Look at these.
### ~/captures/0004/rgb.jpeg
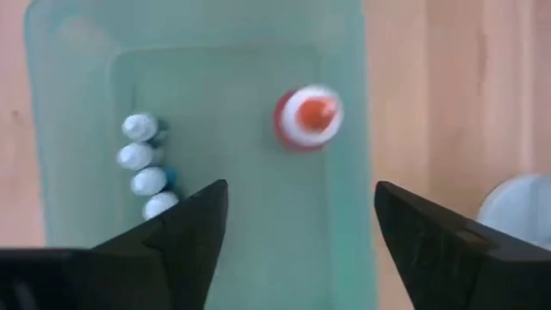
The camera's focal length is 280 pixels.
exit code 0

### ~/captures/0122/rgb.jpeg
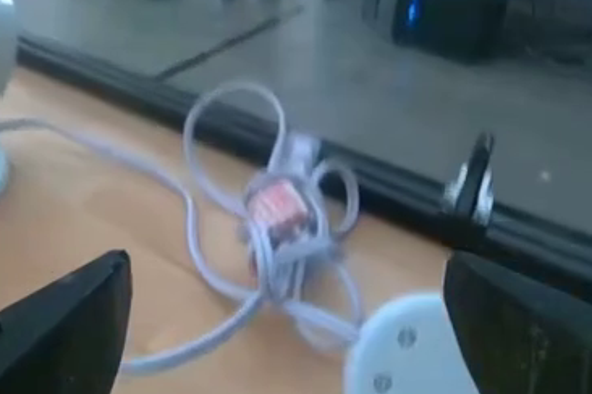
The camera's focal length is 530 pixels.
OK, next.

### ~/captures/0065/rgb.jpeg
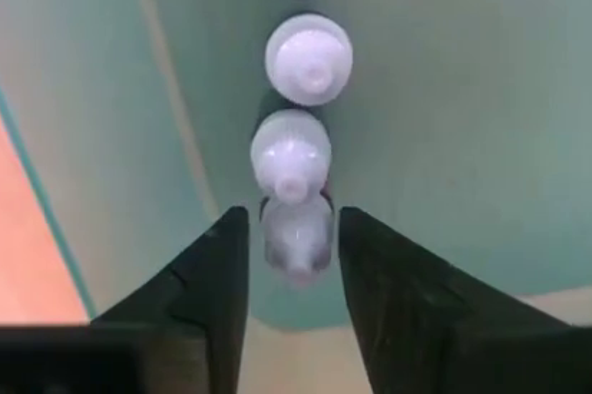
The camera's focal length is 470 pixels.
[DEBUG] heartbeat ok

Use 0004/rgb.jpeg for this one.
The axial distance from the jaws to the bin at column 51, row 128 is 10.9 centimeters.
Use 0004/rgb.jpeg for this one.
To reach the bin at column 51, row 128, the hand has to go left.
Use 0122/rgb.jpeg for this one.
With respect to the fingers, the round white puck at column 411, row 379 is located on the right.
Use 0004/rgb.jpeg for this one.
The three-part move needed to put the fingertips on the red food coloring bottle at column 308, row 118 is 0.5 centimeters right, 2.7 centimeters up and 2.8 centimeters forward.
